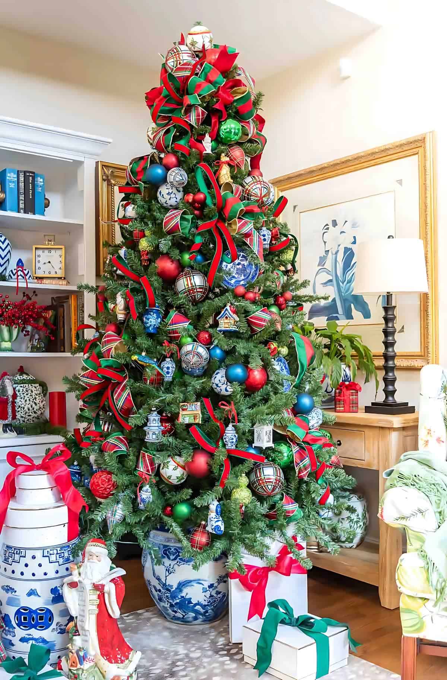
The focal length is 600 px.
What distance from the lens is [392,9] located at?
2916mm

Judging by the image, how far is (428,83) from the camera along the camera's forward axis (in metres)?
2.77

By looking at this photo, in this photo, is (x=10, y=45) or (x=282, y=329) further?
(x=10, y=45)

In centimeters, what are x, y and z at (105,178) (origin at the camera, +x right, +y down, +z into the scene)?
(-65, -89, 334)

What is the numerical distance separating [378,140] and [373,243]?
774 millimetres

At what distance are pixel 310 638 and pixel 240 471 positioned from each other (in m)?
0.54

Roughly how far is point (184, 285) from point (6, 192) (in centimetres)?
125

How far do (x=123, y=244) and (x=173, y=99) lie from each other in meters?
0.56

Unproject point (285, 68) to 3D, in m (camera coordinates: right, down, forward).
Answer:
(0.36, -1.58, 3.50)

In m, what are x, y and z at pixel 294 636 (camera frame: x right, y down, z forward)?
(0.22, 0.92, 1.86)

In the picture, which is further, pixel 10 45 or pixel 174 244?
pixel 10 45

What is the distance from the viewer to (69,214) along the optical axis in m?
3.11

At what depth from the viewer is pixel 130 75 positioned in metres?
3.49

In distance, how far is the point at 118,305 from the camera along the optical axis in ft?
7.22

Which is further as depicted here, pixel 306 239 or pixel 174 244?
pixel 306 239

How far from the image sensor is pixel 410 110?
2.84 m

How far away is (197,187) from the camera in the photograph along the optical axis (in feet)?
7.08

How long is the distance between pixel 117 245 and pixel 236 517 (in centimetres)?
113

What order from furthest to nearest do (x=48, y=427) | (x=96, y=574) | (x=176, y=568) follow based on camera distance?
(x=48, y=427), (x=176, y=568), (x=96, y=574)

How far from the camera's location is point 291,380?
2.11m

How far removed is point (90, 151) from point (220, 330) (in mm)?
1431

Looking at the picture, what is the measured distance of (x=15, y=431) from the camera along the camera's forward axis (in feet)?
9.10

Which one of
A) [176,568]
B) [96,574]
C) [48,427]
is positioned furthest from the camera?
[48,427]
